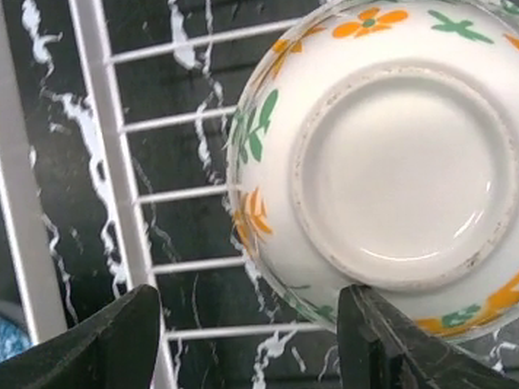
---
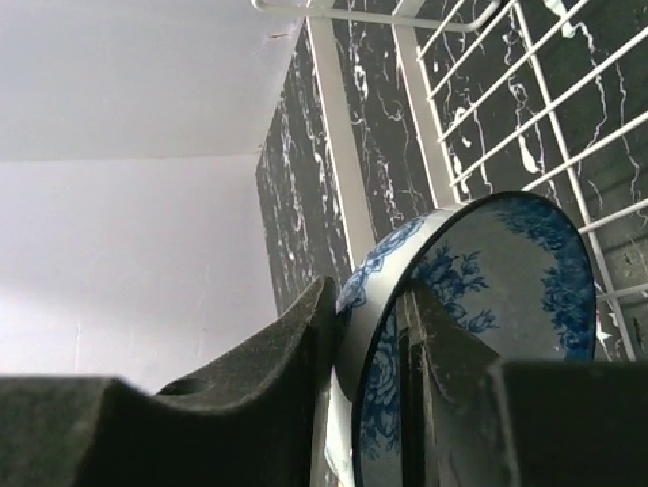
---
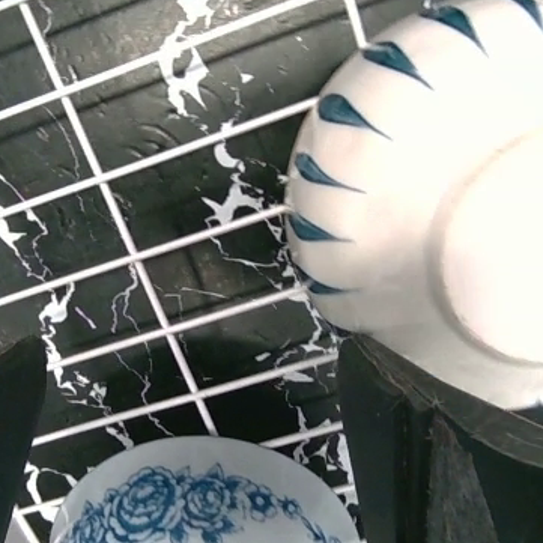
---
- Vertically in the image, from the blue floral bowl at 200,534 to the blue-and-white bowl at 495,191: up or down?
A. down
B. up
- B. up
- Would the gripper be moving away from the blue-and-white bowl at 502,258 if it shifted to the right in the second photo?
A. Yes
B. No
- B. No
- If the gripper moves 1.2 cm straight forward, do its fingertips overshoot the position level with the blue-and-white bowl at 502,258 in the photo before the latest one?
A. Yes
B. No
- B. No
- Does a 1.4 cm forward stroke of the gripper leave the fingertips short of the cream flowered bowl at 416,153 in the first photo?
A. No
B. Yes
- B. Yes
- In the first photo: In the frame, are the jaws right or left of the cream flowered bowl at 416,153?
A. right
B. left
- B. left
